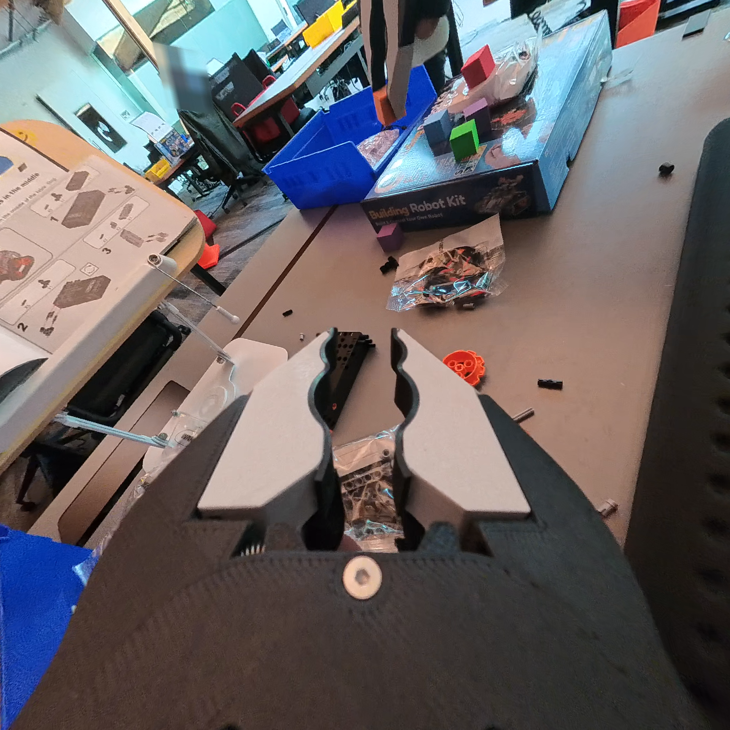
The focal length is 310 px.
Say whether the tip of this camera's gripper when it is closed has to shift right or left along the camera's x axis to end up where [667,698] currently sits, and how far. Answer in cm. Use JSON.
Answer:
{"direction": "right", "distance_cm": 4.0}

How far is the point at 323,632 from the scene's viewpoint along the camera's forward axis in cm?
4.3

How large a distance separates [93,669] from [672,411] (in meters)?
0.253

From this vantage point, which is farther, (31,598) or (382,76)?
(382,76)

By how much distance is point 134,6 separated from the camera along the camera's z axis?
15.651 feet

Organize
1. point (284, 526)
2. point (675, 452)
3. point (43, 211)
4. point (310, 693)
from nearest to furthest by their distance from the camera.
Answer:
point (310, 693) → point (284, 526) → point (675, 452) → point (43, 211)

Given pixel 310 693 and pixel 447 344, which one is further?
pixel 447 344

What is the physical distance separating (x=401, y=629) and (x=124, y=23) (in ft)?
26.122

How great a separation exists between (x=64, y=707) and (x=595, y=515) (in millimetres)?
90

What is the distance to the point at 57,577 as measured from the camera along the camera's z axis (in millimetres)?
299

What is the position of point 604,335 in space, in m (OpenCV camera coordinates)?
(0.182, -0.022, 0.233)

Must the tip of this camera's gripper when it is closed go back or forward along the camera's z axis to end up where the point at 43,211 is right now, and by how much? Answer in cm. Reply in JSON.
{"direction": "forward", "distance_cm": 14.3}

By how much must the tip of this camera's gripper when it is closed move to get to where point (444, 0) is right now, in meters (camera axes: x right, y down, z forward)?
(0.068, -0.297, 0.111)

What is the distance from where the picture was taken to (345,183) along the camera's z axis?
0.539 meters

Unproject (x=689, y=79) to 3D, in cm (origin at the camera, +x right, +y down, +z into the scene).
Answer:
(35.7, -31.4, 33.6)

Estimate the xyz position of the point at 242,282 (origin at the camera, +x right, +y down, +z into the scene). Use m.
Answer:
(-0.249, -0.168, 0.624)

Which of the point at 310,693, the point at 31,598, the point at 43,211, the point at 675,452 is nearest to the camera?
the point at 310,693

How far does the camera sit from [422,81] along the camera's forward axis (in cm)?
52.1

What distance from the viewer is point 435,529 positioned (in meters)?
0.059

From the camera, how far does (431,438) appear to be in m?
0.079

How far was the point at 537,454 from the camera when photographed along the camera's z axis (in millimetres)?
75

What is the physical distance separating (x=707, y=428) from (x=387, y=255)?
0.361 m

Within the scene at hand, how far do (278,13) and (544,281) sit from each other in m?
7.526

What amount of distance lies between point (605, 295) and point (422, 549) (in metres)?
0.282

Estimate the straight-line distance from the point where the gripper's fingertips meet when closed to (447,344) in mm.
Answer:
167

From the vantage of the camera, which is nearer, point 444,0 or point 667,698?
point 667,698

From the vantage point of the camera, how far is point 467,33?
10.332ft
